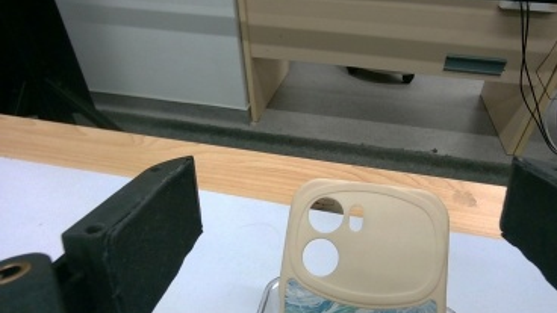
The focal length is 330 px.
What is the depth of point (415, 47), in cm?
123.6
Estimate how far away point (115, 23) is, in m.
1.395
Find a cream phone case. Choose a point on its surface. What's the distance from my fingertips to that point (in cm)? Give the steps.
Where the fingertips would meet: pixel (345, 166), depth ≈ 11.2 cm
Cream phone case: pixel (382, 292), depth ≈ 15.6 cm
Ahead = object depth - fingertip depth = 15.6 - 11.2 = 4.4 cm
Right of the fingertips ≈ 2.1 cm
Down from the fingertips ≈ 6.3 cm
Total distance = √(ahead² + right² + down²) = √(4.4² + 2.1² + 6.3²) = 8.0 cm
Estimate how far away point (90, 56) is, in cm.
152.1
